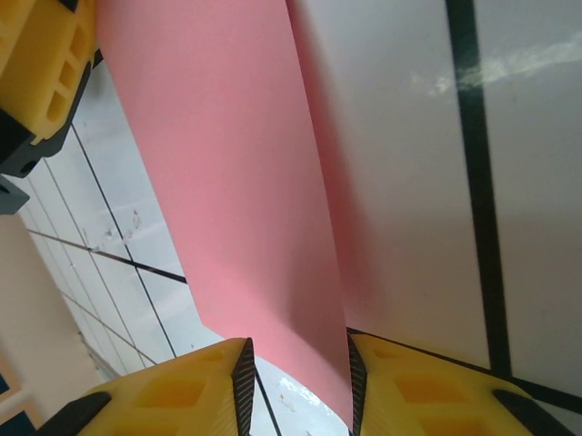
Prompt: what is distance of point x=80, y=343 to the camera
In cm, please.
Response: 60.0 cm.

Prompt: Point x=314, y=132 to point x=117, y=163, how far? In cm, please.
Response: 12.4 cm.

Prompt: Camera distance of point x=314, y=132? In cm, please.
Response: 8.0 cm.

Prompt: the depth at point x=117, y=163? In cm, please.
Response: 16.9 cm.

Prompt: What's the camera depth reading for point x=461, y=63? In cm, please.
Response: 5.5 cm.

